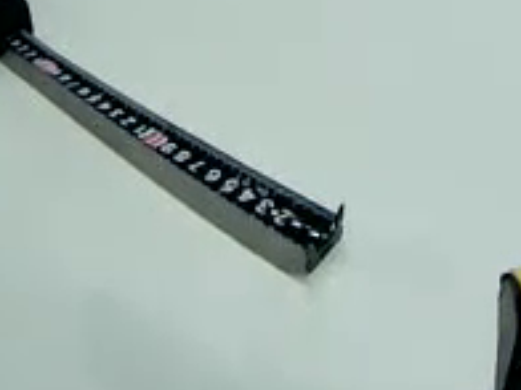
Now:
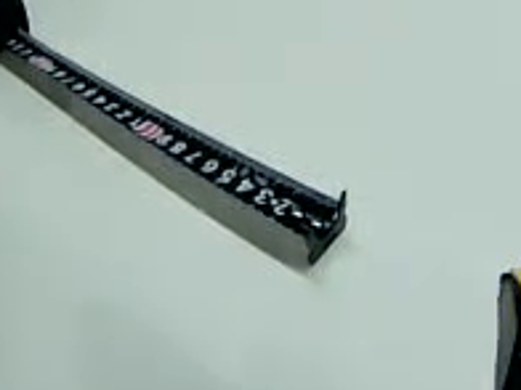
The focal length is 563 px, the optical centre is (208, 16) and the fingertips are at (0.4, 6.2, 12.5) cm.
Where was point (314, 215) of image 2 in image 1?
[313, 226]
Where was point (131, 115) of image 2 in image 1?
[135, 122]
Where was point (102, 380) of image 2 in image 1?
[108, 376]
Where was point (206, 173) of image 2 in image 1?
[208, 182]
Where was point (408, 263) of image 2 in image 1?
[402, 275]
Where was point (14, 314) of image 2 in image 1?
[22, 309]
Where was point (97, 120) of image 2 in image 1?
[100, 125]
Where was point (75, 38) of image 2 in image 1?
[77, 42]
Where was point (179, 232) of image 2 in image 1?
[180, 238]
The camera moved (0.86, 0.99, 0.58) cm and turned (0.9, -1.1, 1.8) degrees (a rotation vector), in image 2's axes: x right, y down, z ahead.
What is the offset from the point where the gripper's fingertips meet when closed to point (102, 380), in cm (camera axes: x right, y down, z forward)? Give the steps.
Match in image 1: (108, 376)
Lens distortion: too large to triangulate
Estimated depth: about 17.4 cm
Right of the camera: about -3.9 cm
Down from the camera: about 13.5 cm
Offset = (right, down, depth) - fingertips = (-3.9, 13.5, 17.4) - (0.4, 6.2, 12.5) = (-4.3, 7.3, 4.9) cm
Between the fingers? no
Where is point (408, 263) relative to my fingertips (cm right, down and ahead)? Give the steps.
Match in image 1: (402, 275)
Lens distortion: too large to triangulate
Estimated depth: about 19.3 cm
Right of the camera: about 7.7 cm
Down from the camera: about 9.6 cm
Offset = (right, down, depth) - fingertips = (7.7, 9.6, 19.3) - (0.4, 6.2, 12.5) = (7.3, 3.4, 6.8) cm
Between the fingers? no
